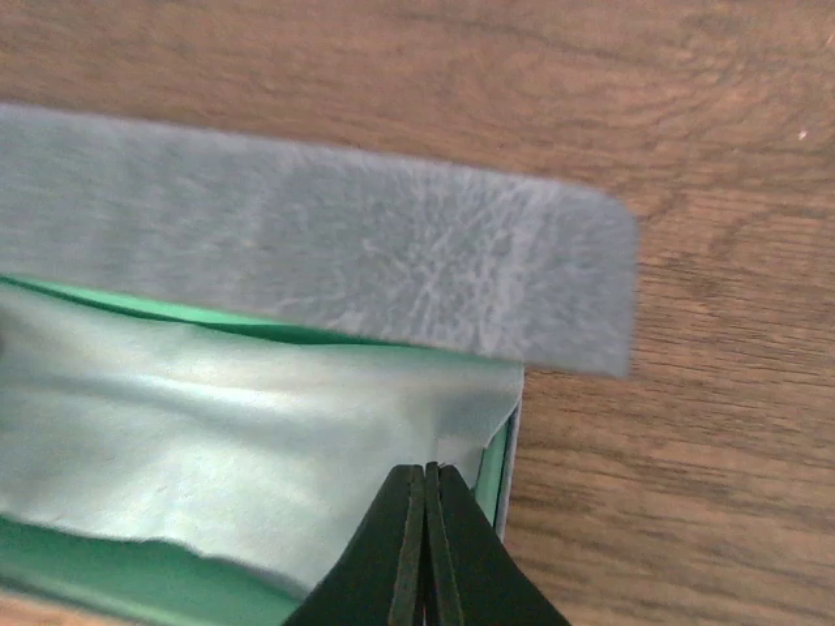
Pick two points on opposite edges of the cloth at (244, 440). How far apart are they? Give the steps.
Physical size: about 5.2 cm
Edges: (226, 558), (260, 339)
Size in pixels = sqrt((260 - 226)^2 + (558 - 339)^2) = 222 px
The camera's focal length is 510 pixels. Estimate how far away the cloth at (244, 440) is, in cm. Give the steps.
Distance = focal length * physical size / size in pixels = 510 * 5.2 / 222 = 11.9 cm
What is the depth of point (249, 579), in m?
0.117
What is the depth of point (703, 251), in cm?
12.4
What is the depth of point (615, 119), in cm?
13.1
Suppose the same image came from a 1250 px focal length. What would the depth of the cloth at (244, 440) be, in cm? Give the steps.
Distance = focal length * physical size / size in pixels = 1250 * 5.2 / 222 = 29.3 cm
